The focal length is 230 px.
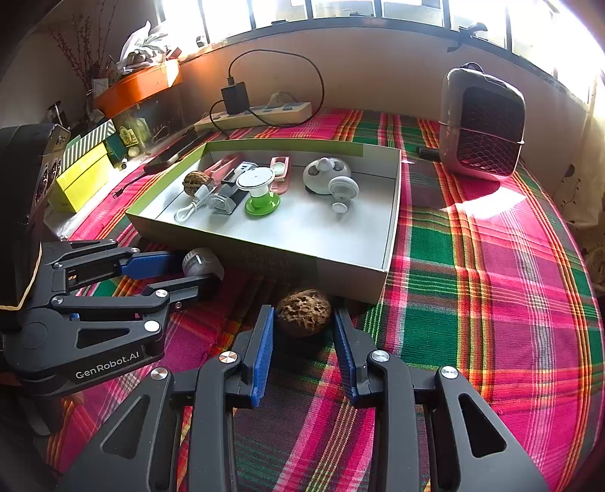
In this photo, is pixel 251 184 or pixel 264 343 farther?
pixel 251 184

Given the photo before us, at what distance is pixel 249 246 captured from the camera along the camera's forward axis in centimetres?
13.4

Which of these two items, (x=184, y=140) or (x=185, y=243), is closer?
(x=185, y=243)

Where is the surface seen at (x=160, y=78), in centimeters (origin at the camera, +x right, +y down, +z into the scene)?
(-34.1, -42.3, 36.4)

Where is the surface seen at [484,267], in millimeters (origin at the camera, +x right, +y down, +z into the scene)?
(143, 11, 139)

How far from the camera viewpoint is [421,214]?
0.183 meters

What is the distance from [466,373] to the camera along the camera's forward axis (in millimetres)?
95

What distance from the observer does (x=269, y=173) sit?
0.187 meters

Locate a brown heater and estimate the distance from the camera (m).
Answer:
(481, 125), 0.162 m

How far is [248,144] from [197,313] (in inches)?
7.78

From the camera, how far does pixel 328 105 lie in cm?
43.1

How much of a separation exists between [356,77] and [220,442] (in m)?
0.537

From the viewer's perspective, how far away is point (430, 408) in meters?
0.060

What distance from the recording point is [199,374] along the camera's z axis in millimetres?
67

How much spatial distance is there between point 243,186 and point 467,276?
0.612ft

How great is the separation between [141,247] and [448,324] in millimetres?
273

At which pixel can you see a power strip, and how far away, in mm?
(260,114), 374 mm

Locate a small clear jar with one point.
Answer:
(202, 263)

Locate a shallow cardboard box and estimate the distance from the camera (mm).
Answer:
(352,276), 122 mm

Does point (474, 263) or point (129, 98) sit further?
point (129, 98)

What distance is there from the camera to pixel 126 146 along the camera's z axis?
1.560 feet
